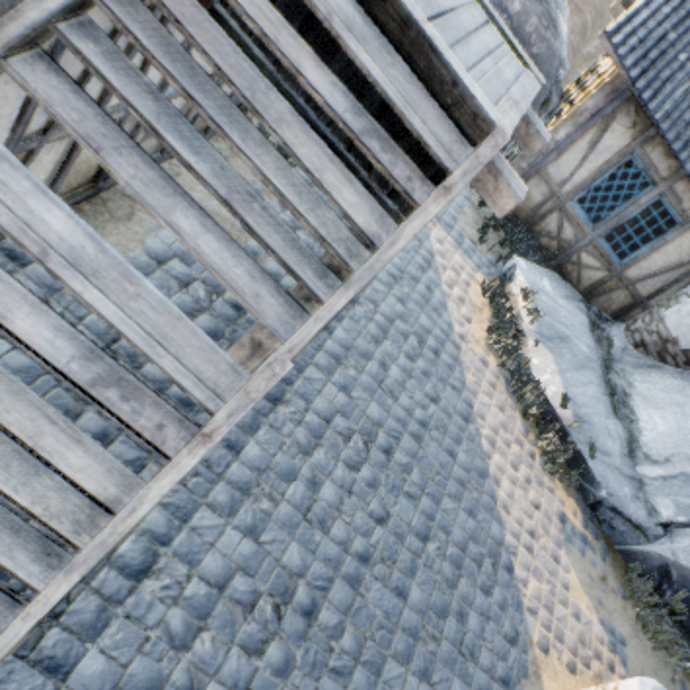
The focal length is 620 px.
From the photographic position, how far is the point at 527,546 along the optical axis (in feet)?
22.9

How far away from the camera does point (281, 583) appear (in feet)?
15.5

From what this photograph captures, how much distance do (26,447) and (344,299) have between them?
5.06 feet

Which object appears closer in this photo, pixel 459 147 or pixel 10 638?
pixel 10 638

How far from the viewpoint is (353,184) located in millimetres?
3355

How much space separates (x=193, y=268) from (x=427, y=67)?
3.10 meters

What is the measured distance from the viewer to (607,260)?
37.6ft

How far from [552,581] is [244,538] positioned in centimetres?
414

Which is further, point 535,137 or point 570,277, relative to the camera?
point 570,277

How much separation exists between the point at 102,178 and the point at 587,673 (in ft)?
22.8

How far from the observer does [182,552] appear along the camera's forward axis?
173 inches

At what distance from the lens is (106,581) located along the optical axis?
4.00 metres

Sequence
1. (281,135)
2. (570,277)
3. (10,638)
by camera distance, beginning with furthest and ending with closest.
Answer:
(570,277) → (281,135) → (10,638)

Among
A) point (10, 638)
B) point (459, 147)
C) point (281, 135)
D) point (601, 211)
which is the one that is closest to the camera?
point (10, 638)

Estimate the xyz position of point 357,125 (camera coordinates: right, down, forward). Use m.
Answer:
(0.09, -1.10, 3.39)

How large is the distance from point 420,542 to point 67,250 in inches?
166

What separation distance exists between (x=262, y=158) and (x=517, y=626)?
17.5 ft

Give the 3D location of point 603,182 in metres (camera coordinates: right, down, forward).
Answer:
(4.57, -2.83, 10.87)

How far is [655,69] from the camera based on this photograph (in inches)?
378

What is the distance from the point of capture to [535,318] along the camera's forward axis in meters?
9.47

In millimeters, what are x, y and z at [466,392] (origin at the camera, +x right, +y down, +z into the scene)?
(1588, 631, 7879)

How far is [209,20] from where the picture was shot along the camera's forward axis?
327 centimetres

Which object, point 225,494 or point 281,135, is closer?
point 281,135
